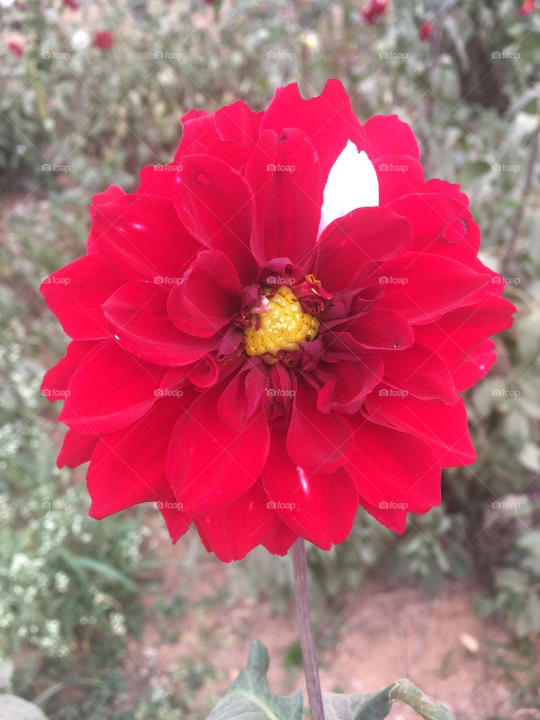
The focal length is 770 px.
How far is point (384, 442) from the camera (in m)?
0.173
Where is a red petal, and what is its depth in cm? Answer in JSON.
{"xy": [286, 196], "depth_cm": 17.5}
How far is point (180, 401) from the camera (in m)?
0.177
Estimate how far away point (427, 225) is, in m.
0.170
